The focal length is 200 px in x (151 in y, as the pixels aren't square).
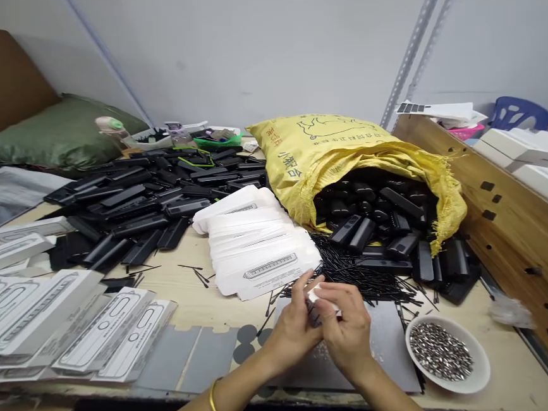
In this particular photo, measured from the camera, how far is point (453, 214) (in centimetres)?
39.4

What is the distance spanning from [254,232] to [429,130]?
730 millimetres

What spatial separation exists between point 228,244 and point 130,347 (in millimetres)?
256

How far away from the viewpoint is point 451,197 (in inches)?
15.50

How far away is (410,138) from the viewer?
736 mm

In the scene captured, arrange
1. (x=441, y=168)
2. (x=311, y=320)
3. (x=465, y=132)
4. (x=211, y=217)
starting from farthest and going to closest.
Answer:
(x=465, y=132)
(x=211, y=217)
(x=441, y=168)
(x=311, y=320)

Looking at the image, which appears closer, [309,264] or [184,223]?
[309,264]

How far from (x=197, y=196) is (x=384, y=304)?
0.64 metres

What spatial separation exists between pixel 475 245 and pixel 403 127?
0.73 m

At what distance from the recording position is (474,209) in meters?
0.42

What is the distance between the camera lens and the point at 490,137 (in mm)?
402

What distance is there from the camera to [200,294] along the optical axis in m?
0.44

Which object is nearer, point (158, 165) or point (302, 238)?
point (302, 238)

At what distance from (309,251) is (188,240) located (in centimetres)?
32.6

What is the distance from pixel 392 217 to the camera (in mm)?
458

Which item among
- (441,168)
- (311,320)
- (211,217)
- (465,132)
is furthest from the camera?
(465,132)

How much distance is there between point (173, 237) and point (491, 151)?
81.6cm

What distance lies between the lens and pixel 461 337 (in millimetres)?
280

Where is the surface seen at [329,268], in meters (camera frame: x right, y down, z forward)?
(0.123, 0.188, 0.423)

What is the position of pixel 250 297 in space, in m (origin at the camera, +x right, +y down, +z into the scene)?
(-0.046, 0.251, 0.408)

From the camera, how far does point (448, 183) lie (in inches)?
15.48

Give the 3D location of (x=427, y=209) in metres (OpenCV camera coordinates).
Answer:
(0.393, 0.013, 0.456)

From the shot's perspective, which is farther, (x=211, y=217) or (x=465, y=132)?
(x=465, y=132)
